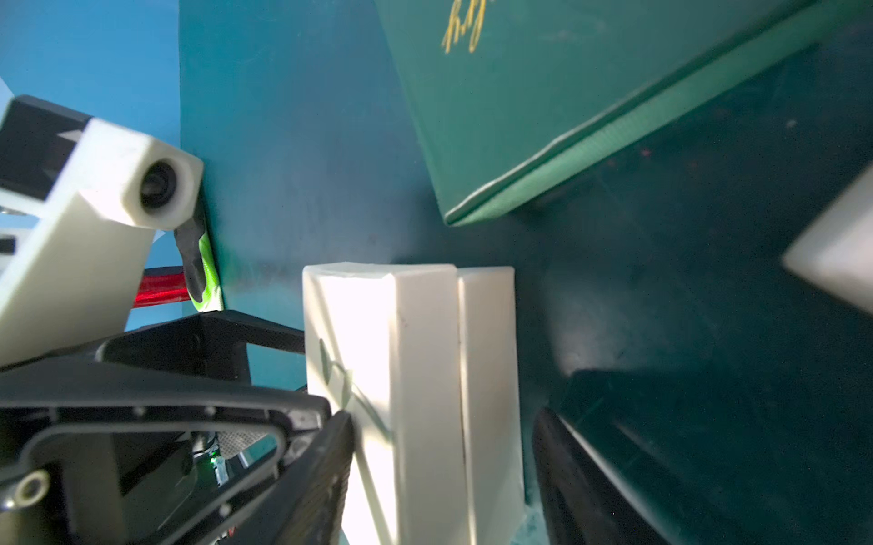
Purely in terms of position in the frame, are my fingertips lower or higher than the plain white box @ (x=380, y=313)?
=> Lower.
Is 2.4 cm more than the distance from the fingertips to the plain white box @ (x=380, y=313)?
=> No.
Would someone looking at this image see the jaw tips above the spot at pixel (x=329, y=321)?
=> No.
